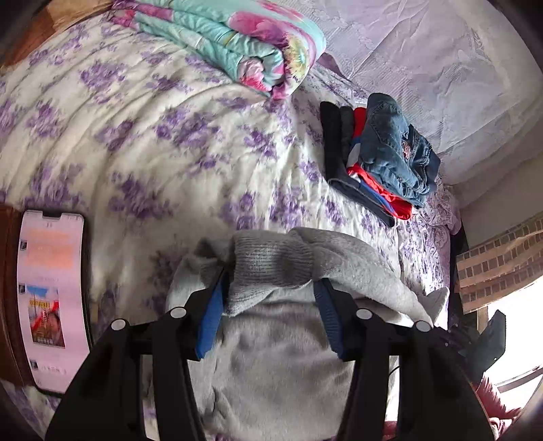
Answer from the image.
est. distance point 426,284 to point 342,211 (cm): 47.7
est. distance point 176,211 to point 321,355 (cm): 20.5
est. distance point 283,255 to point 437,217 (cm): 92.6
deeper object, point 396,154 vs point 437,217: point 437,217
measured depth of point 283,255 (cm): 11.1
viewer distance to point 342,211 (cm): 33.2
depth offset point 426,284 relative to point 321,355 (cm): 32.2
camera-to-point 176,211 distance (cm): 16.5
